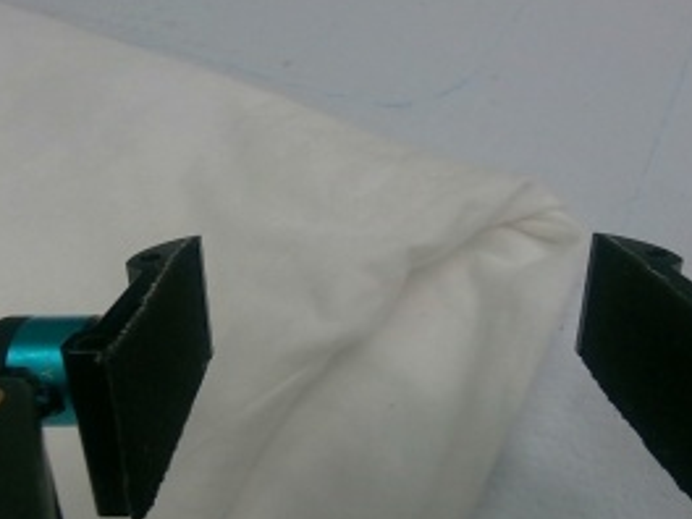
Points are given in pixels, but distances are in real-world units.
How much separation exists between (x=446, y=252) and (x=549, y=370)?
0.045 meters

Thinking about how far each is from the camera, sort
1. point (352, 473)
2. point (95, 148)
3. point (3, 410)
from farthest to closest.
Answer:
point (95, 148)
point (352, 473)
point (3, 410)

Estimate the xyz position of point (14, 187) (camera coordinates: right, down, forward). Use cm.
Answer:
(-11.8, -2.6, 20.1)

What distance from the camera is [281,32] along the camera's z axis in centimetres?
25.8

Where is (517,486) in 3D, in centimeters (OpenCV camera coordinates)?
(3.8, 5.0, 12.4)

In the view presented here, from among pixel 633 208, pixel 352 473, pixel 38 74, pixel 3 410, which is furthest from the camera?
pixel 38 74

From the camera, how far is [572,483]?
124mm

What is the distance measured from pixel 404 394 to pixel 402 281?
3.4 cm

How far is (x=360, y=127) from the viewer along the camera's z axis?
0.209 m

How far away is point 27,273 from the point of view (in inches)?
6.80

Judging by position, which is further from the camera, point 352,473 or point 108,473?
point 352,473

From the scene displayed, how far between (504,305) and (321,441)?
62 millimetres

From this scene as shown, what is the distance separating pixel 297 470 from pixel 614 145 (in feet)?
0.494

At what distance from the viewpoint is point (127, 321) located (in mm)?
74

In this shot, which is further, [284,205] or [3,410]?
[284,205]

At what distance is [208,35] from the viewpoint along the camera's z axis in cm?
26.3

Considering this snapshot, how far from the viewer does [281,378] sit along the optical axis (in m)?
0.142

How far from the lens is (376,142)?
0.201 metres

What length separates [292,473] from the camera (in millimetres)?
127

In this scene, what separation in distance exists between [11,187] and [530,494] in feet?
0.634

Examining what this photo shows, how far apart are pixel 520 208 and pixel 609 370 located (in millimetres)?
94

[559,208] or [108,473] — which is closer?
[108,473]

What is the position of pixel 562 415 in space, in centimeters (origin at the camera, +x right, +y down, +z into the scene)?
(5.1, 3.7, 13.4)
